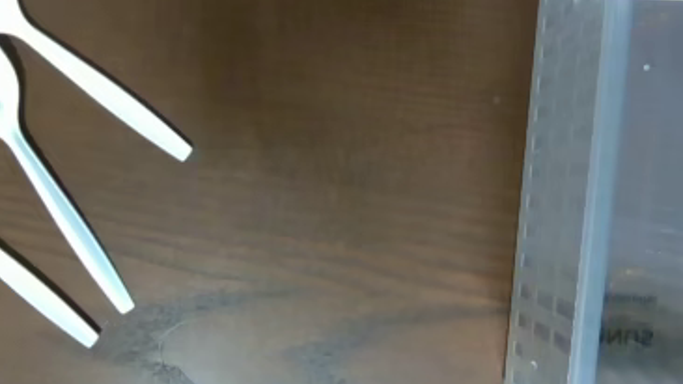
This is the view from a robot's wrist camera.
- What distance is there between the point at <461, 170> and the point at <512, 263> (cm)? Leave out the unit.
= 5.1
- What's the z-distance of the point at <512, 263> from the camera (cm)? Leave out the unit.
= 30.3
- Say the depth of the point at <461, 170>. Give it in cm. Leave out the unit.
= 30.1
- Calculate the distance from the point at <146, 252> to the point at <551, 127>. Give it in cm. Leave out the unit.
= 18.8
